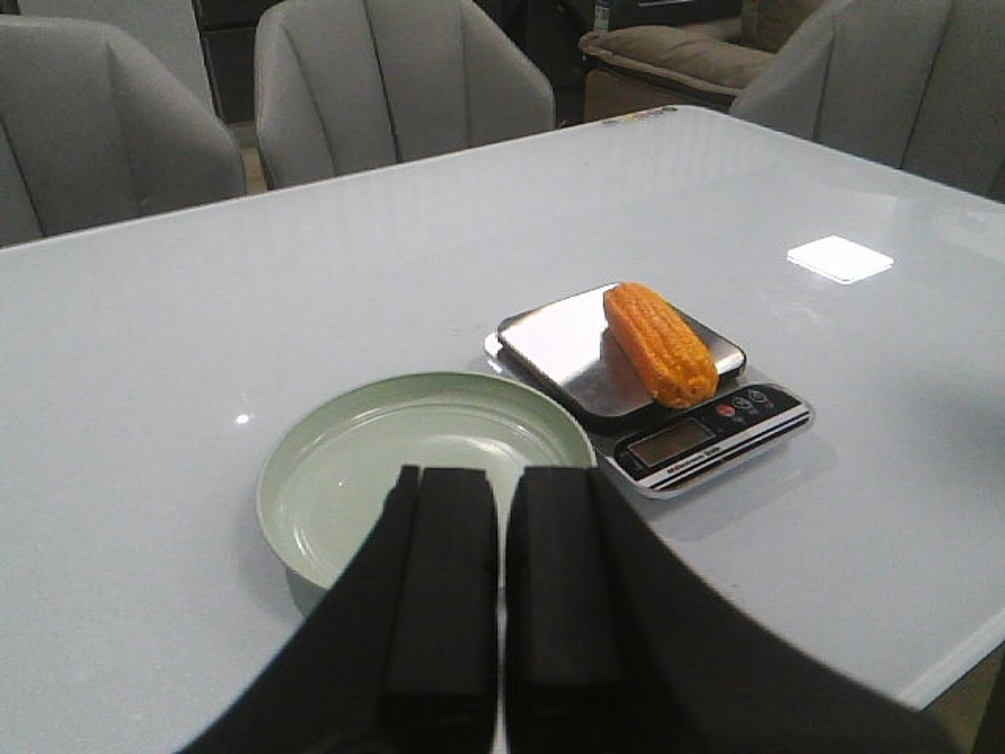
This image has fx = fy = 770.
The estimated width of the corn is 4.3 cm.
